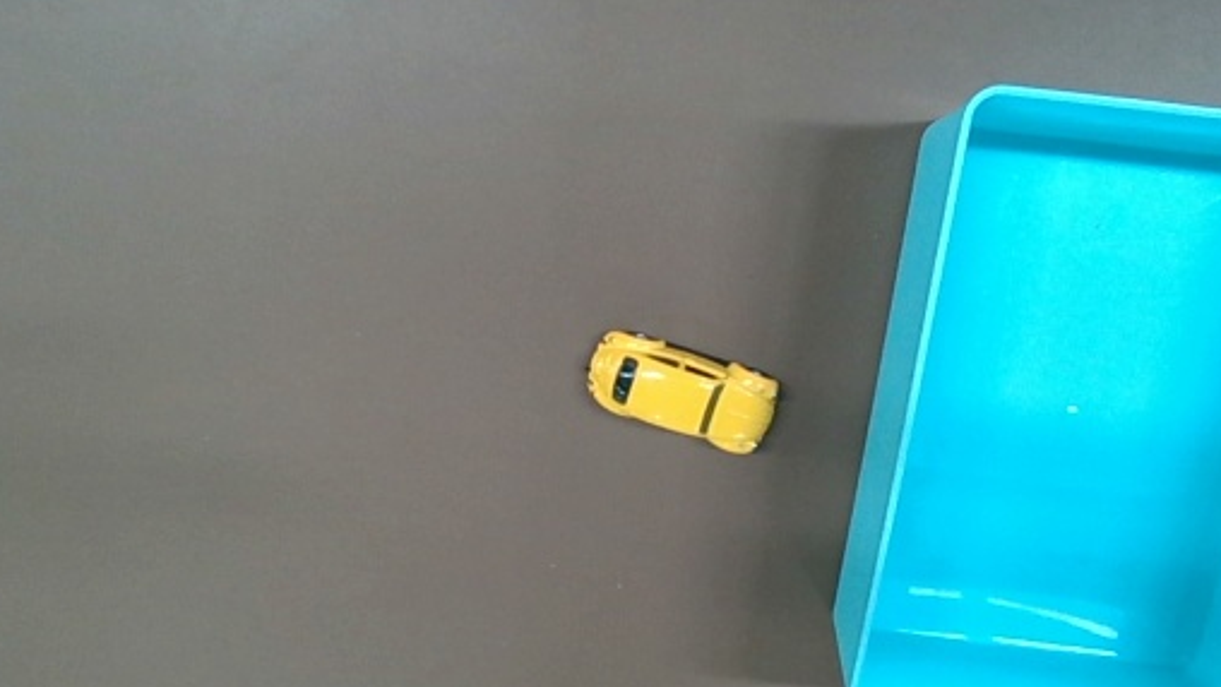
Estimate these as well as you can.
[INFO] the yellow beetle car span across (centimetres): 4.3
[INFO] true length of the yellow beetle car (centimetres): 10.3
